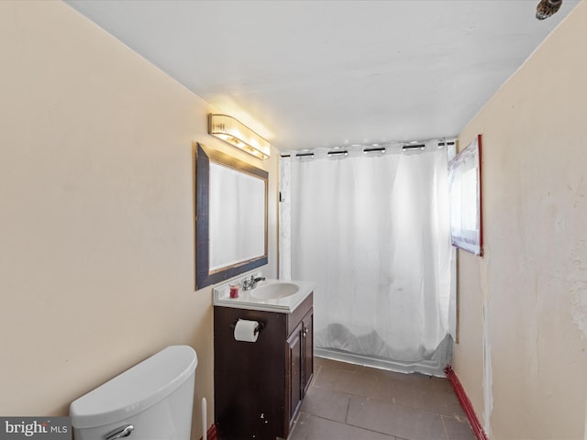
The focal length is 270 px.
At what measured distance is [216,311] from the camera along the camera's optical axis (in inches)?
69.1

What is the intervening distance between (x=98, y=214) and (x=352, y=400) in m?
2.22

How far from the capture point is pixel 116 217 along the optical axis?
112cm

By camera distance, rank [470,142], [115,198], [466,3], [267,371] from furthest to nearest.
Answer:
1. [470,142]
2. [267,371]
3. [115,198]
4. [466,3]

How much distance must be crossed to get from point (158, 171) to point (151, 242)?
13.8 inches

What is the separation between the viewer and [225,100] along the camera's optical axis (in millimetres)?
1668

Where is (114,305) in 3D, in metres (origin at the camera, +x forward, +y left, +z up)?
(1.10, 0.74, -0.35)

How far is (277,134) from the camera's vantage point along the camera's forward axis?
2352mm

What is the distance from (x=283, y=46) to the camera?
1139mm

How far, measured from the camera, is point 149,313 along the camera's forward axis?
127cm

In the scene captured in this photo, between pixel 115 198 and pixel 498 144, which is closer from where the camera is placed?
pixel 115 198

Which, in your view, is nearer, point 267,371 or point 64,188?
point 64,188

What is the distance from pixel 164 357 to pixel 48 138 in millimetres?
988

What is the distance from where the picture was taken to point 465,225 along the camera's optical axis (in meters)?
2.00

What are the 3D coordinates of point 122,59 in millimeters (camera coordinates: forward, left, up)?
(1134, 725, 683)

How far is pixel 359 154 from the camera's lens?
8.85 ft

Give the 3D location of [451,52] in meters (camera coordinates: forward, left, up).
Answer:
(1.18, -0.70, 0.74)

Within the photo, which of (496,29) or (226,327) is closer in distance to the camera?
(496,29)

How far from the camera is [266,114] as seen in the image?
6.22ft

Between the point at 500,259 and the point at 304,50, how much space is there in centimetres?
148

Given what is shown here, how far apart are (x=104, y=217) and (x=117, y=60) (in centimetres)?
66

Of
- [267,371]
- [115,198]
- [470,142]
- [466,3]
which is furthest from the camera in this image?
[470,142]

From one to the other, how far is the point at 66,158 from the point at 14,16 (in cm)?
42
